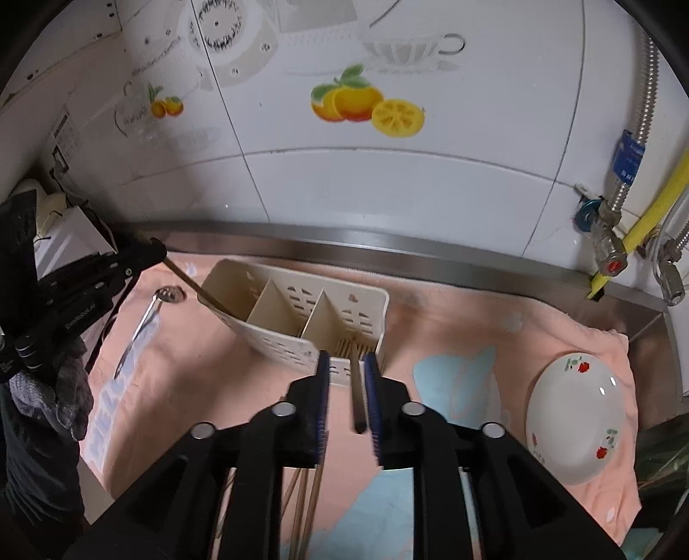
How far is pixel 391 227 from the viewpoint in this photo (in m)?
0.298

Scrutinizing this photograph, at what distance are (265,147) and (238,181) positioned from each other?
0.073 m

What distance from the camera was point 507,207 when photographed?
0.725 feet

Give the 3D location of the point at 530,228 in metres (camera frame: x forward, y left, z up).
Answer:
(0.228, -0.200, 0.070)

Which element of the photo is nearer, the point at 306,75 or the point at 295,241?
the point at 306,75

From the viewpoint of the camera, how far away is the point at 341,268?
0.342 m

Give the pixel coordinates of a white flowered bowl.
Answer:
(577, 418)

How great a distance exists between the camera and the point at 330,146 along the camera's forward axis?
230mm

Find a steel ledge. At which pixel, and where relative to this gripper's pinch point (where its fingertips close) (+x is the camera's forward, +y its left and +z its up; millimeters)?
[388,250], offset (168, -50, 85)

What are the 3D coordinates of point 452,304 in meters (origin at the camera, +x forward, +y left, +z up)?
(0.318, -0.138, -0.014)

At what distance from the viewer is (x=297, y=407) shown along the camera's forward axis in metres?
0.075

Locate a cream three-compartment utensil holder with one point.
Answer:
(302, 310)

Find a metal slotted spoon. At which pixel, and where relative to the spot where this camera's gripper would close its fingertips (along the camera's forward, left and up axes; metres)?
(170, 294), offset (0.295, 0.328, 0.035)

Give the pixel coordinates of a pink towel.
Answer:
[452,328]

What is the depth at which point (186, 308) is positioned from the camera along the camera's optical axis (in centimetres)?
42.4

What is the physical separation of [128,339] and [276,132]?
46.8 centimetres

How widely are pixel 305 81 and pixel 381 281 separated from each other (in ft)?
0.800

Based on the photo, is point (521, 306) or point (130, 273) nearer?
point (130, 273)

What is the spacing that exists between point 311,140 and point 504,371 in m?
0.363

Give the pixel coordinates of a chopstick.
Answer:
(356, 396)

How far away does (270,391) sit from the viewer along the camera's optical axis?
1.091 feet

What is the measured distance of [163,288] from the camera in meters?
0.423

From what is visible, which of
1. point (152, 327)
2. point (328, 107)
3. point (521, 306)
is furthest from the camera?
point (152, 327)
